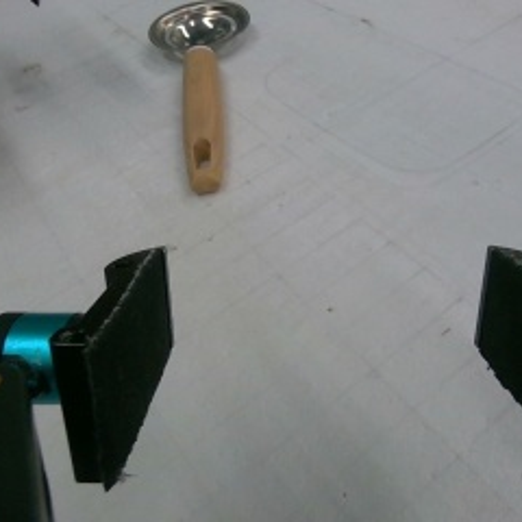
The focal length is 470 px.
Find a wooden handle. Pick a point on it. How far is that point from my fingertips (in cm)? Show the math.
Where the fingertips would meet: at (314, 288), depth ≈ 11.2 cm
Wooden handle: at (203, 135), depth ≈ 25.1 cm
Ahead = object depth - fingertip depth = 25.1 - 11.2 = 13.9 cm
Right of the fingertips ≈ -4.8 cm
Down from the fingertips ≈ -7.3 cm
Total distance = √(ahead² + right² + down²) = √(13.9² + (-4.8)² + (-7.3)²) = 16.4 cm
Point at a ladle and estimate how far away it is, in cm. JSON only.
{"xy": [190, 31], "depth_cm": 34.3}
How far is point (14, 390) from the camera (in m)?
0.062
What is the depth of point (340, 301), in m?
0.193
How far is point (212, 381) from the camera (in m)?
0.178
